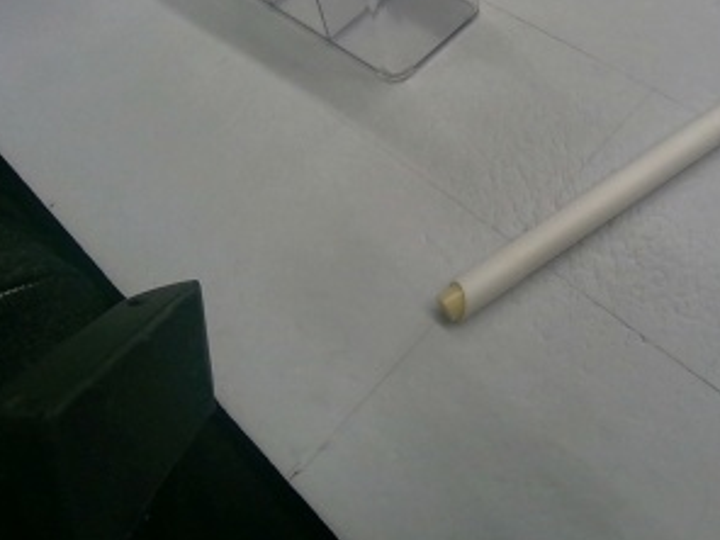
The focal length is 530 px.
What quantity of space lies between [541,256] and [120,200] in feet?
0.56

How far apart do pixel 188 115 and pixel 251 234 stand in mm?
72

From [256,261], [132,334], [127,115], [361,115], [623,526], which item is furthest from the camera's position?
[127,115]

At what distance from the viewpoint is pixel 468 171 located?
20.2 centimetres

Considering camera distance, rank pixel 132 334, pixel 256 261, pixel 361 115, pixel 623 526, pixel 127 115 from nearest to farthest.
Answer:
pixel 132 334 < pixel 623 526 < pixel 256 261 < pixel 361 115 < pixel 127 115

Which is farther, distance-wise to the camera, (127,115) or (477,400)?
(127,115)

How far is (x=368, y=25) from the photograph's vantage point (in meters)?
0.24

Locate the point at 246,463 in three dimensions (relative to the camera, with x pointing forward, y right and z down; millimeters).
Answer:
(173, -35, 61)

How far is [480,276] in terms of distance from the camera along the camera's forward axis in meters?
0.17

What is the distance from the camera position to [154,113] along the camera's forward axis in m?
0.25

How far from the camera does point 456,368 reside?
0.17 metres

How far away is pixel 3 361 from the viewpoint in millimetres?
205

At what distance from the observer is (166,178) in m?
0.23

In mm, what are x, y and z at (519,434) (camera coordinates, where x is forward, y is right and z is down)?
(159, 49, 51)

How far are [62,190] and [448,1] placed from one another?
0.19 meters

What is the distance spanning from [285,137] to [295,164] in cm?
1.5

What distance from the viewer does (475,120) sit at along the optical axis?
0.21m

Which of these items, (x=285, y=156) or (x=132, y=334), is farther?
(x=285, y=156)

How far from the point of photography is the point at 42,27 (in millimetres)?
286

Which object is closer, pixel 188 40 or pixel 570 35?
pixel 570 35

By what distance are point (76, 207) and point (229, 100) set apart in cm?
7.7

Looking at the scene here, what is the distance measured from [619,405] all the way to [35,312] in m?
0.21

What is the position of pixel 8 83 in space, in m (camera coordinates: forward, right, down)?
(0.272, -0.167, -0.089)
